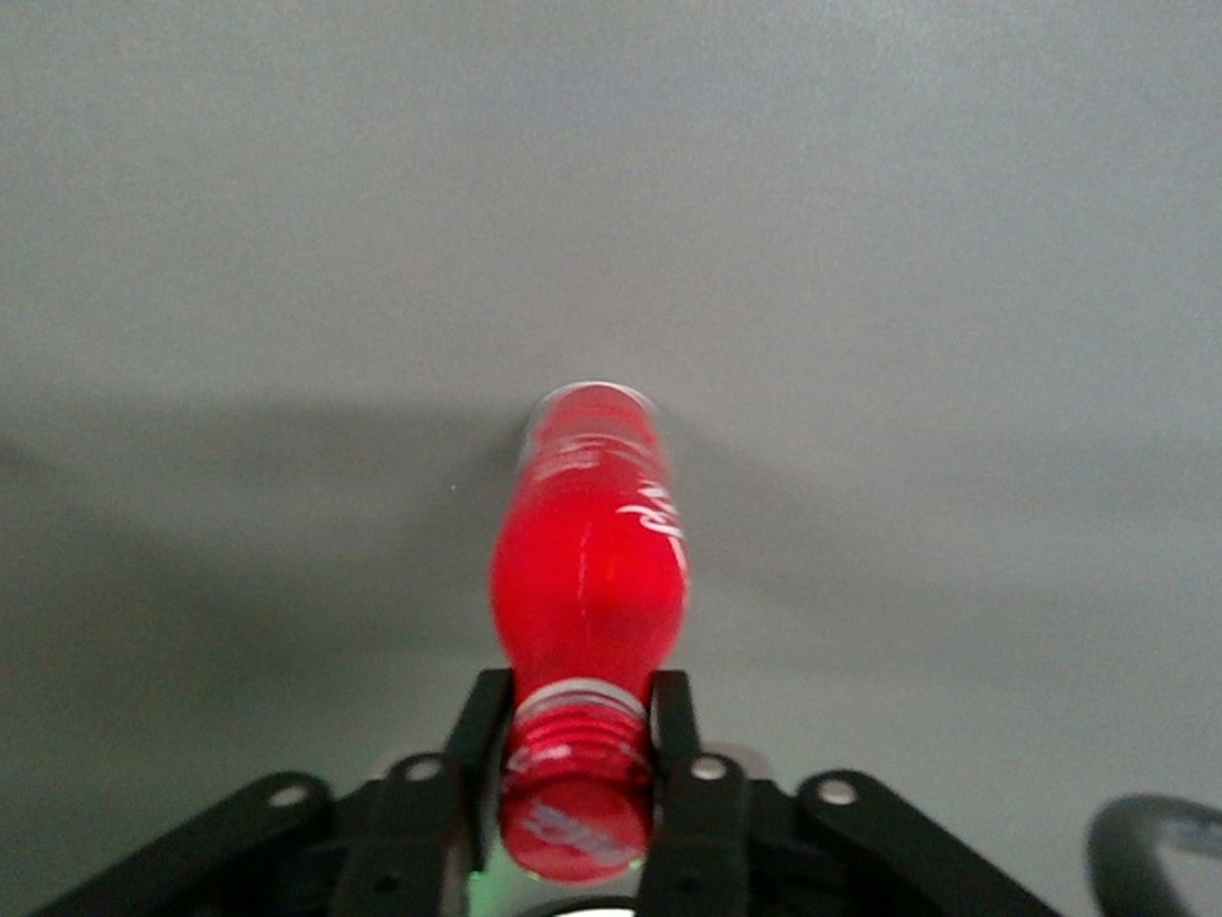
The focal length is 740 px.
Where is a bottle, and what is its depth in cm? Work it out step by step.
Location: (585, 574)
Edge pixels: (497, 632), (678, 632)
Size in pixels = 678 - 497 = 181 px
Real size ≈ 3.9 cm
Distance = focal length * real size / size in pixels = 740 * 3.9 / 181 = 15.9 cm
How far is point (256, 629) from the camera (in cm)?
31.6
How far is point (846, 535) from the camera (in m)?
0.307
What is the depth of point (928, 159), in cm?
25.4
